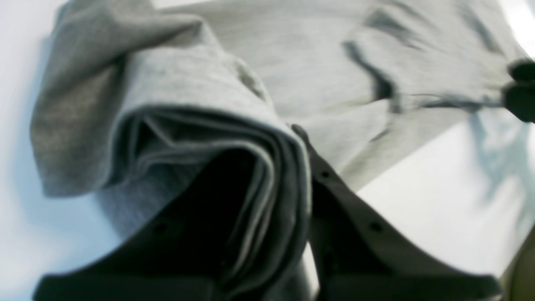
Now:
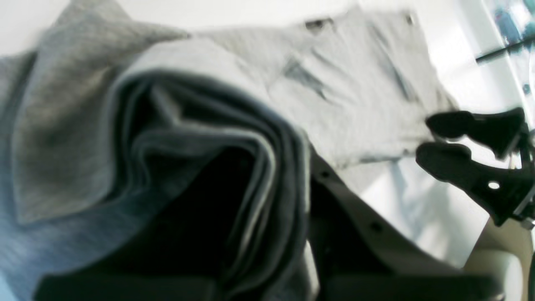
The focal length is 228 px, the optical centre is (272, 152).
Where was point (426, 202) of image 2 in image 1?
[508, 154]
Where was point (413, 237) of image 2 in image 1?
[491, 188]
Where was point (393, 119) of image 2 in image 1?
[475, 67]
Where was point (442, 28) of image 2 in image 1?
out of view
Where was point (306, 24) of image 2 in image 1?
out of view
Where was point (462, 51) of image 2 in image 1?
out of view
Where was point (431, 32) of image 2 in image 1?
out of view
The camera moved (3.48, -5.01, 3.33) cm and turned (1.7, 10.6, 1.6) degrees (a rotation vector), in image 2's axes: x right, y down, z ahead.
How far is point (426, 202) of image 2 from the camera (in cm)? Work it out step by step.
Match in image 1: (508, 154)
Lens distortion: small
With the camera's turn undone = (508, 154) rotated by (-1.7, -10.6, -1.6) degrees = (434, 155)
Parallax in y = 155 - 202 = -47 px
Pixels from centre = 155 - 152 = 3 px
Depth = (focal length * move down - pixels from centre * move ahead) / parallax = (228 * (-5.01) - 3 * 3.33) / (-47) = (-1142.28 - 9.99) / (-47) = -1152.27 / (-47) = 24.5 cm
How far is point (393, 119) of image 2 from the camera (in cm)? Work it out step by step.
Match in image 1: (475, 67)
Lens distortion: small
With the camera's turn undone = (475, 67) rotated by (-1.7, -10.6, -1.6) degrees = (406, 81)
Parallax in y = 81 - 119 = -38 px
Pixels from centre = 81 - 152 = -71 px
Depth = (focal length * move down - pixels from centre * move ahead) / parallax = (228 * (-5.01) - (-71) * 3.33) / (-38) = (-1142.28 - (-236.43)) / (-38) = -905.85 / (-38) = 23.8 cm
